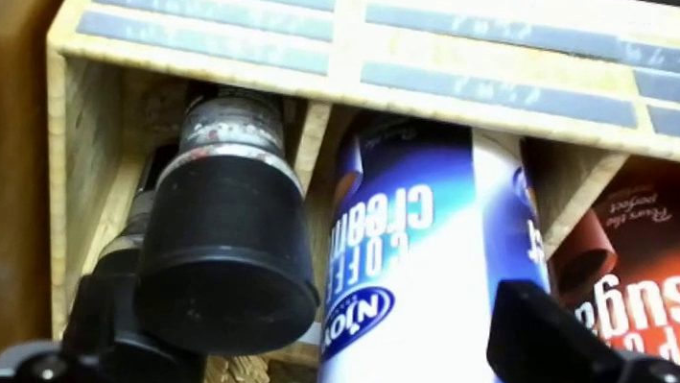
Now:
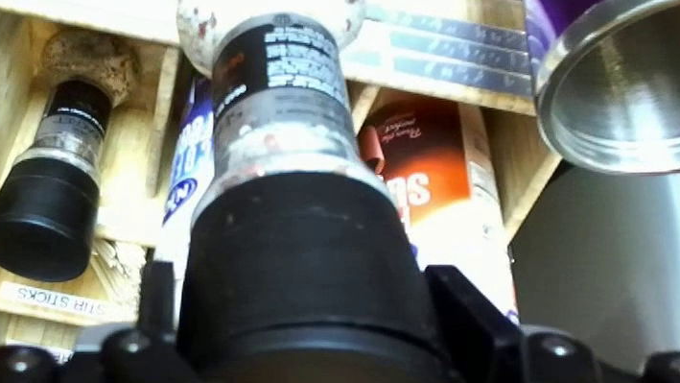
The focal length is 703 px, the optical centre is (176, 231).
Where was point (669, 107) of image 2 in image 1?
out of view
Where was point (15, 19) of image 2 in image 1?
[106, 69]
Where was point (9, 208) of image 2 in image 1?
[95, 319]
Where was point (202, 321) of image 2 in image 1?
moved
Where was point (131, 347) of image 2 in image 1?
on the gripper
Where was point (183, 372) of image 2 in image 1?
on the gripper
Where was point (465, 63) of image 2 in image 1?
out of view
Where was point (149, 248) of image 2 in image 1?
[272, 360]
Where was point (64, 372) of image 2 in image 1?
on the gripper
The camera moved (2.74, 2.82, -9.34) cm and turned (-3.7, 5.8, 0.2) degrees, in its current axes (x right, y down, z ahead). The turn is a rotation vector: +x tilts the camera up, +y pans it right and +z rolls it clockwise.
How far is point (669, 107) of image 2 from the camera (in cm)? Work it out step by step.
In image 1: out of view, so can't triangulate
Depth ≈ 25.1 cm
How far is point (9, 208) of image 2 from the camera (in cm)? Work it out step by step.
In image 1: (95, 319)
Lens distortion: small
With the camera's turn undone = (95, 319) rotated by (3.7, -5.8, -0.2) degrees = (23, 275)
Shift in y = 275 - 208 = 67 px
Pixels from centre = 275 - 231 = 44 px
Depth = (focal length · move down - pixels from centre · move ahead) / shift = (703 · 2.82 - 44 · (-9.34)) / 67 = (1982.46 - (-410.96)) / 67 = 2393.42 / 67 = 35.7 cm
